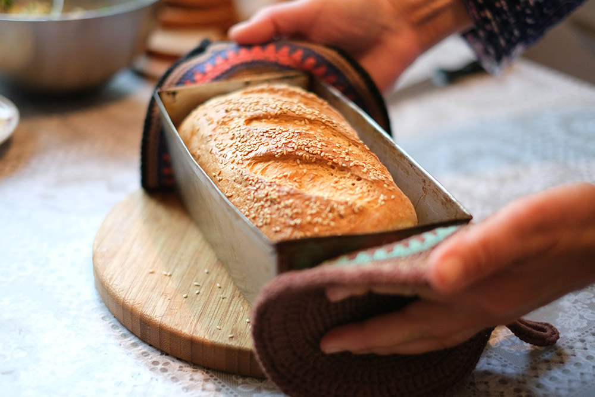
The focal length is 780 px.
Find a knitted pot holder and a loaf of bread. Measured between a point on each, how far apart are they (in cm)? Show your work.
Knitted pot holder: at (249, 65), depth ~ 61.2 cm
Loaf of bread: at (294, 163), depth ~ 49.6 cm
Difference in the image plane ~ 9.0 cm
Depth difference = 61.2 - 49.6 = 11.6 cm
Distance = sqrt(difference in the image plane**2 + depth difference**2) = sqrt(9.0**2 + 11.6**2) = 14.7 cm
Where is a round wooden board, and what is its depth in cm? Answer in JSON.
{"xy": [162, 280], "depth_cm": 51.2}
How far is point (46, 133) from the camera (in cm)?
70.9
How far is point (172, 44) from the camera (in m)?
0.828
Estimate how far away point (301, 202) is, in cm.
46.0
